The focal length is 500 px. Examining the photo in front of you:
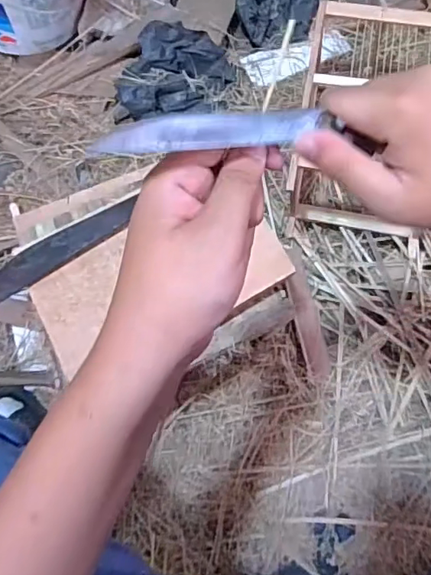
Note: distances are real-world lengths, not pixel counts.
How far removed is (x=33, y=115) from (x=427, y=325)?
81.5 cm

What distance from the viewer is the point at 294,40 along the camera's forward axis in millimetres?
933

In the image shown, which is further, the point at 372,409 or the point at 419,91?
the point at 372,409

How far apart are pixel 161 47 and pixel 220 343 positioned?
60.6cm

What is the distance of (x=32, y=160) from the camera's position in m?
0.935

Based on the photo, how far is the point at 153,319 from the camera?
0.827 ft

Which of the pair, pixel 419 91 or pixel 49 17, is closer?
pixel 419 91

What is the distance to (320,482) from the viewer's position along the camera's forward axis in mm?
841

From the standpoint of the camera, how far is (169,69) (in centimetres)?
93.4

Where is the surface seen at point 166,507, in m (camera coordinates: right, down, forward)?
(-0.061, 0.297, 0.838)

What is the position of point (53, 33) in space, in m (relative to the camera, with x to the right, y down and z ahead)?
(-0.321, -0.509, 0.945)

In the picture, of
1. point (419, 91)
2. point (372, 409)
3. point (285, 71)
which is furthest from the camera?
point (285, 71)

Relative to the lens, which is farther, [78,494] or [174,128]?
[78,494]

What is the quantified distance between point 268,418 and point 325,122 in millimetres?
648

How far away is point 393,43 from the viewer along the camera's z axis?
859mm

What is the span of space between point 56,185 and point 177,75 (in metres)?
0.311

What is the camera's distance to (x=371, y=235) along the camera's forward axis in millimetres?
856

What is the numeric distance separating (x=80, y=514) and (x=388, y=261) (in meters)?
0.683

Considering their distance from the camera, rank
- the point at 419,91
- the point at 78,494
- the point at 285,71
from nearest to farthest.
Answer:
the point at 419,91 < the point at 78,494 < the point at 285,71

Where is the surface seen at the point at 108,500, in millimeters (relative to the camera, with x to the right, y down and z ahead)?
(-50, 98, 290)

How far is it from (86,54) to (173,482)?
0.776 meters

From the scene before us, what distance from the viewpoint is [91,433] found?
0.854 ft

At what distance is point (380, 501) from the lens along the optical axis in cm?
84.5
